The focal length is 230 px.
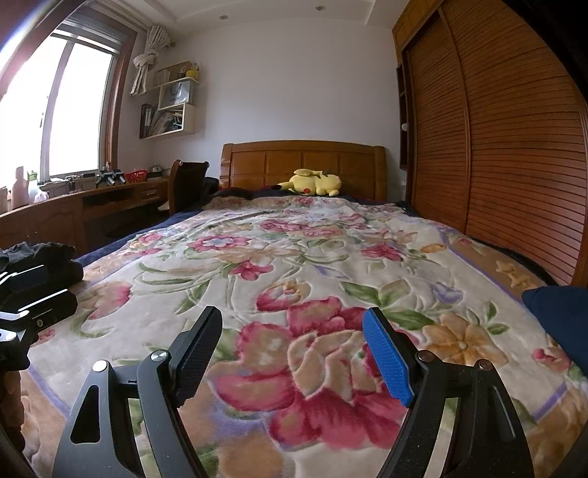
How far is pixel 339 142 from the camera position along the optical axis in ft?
5.658

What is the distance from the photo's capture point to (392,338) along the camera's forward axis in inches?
3.49

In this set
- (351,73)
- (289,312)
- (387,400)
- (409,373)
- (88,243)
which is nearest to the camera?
(409,373)

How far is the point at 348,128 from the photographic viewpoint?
1.705 meters

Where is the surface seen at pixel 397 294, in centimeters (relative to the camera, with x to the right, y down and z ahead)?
(19.3, 7.3, 39.2)

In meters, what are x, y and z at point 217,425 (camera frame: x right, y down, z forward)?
(-0.065, 0.150, 0.159)

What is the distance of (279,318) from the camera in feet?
1.103

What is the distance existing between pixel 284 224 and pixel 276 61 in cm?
168.6

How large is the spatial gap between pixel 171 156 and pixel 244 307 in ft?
6.959

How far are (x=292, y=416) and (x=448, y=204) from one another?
1.294 metres

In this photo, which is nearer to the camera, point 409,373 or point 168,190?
point 409,373

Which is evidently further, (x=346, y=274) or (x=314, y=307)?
(x=346, y=274)

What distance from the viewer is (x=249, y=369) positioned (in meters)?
0.235

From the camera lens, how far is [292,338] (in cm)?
29.2

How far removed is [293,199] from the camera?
1.539 metres

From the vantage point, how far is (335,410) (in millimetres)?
182

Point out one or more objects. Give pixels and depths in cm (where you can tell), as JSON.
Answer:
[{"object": "wooden desk", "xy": [74, 210]}, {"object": "dark blue cloth", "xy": [559, 316]}, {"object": "chair", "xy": [187, 184], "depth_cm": 134.9}, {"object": "dark garment", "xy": [44, 257]}, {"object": "blanket", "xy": [294, 257], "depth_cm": 59.6}]

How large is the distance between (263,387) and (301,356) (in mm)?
65
